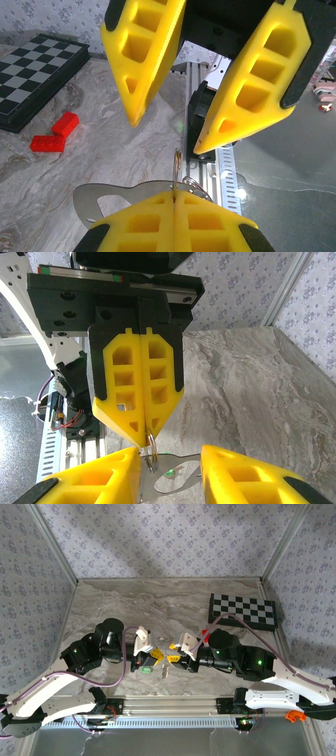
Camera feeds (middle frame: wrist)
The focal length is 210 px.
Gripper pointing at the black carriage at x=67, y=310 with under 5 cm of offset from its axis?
no
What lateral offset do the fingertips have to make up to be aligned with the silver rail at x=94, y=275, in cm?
Roughly 4.0 cm to the left.
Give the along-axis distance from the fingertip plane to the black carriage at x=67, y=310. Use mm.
46 mm in the pointing direction.
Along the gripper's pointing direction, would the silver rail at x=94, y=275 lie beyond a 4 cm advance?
yes
